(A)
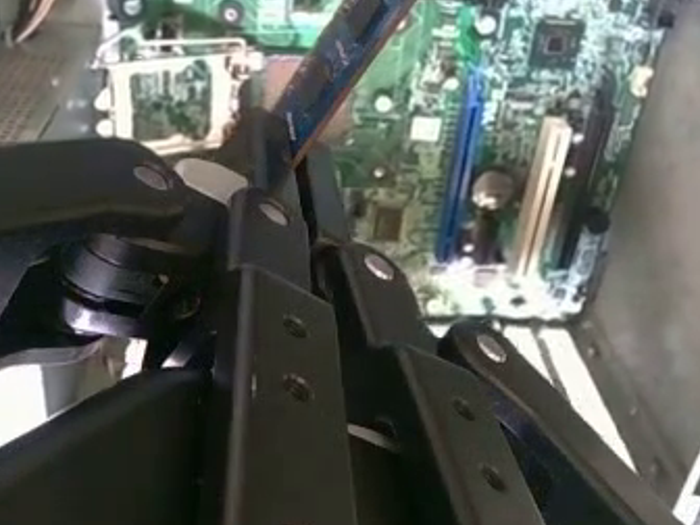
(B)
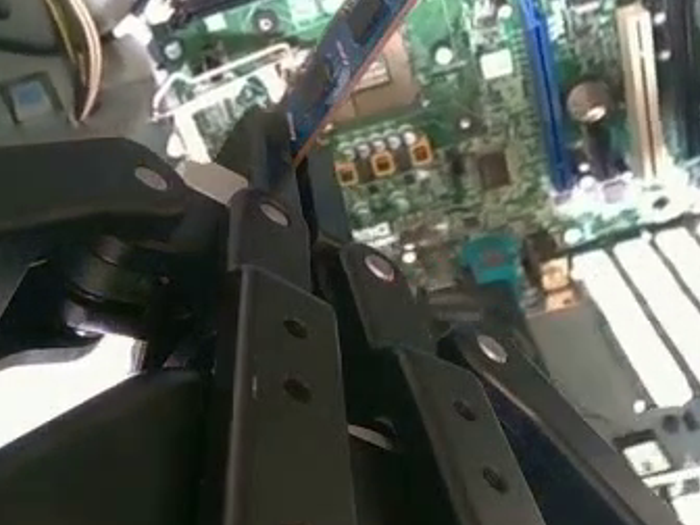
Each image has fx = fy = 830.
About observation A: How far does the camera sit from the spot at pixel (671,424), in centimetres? 38.2 cm
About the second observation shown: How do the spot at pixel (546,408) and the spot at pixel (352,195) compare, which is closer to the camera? the spot at pixel (546,408)
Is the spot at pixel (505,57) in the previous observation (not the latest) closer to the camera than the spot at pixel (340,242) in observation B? no
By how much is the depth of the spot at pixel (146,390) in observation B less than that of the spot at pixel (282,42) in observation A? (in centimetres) 28.2 cm
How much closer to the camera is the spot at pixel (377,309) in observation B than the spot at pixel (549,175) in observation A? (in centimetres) 28.9 cm
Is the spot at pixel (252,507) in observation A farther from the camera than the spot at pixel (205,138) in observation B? no
